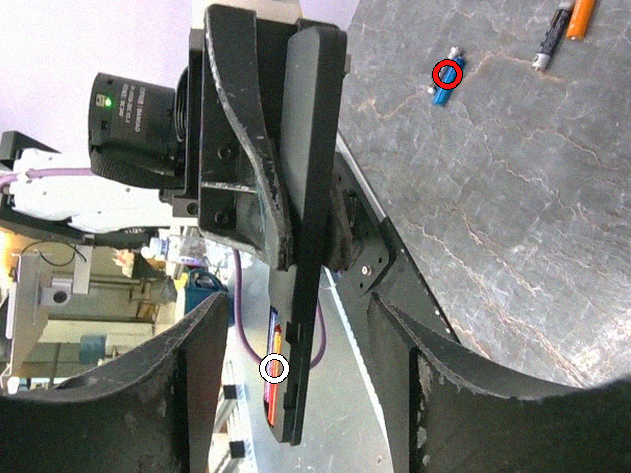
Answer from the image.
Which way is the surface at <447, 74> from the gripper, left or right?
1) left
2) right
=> 2
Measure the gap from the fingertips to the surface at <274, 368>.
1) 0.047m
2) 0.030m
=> 2
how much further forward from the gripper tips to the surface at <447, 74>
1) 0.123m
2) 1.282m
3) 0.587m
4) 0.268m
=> 4
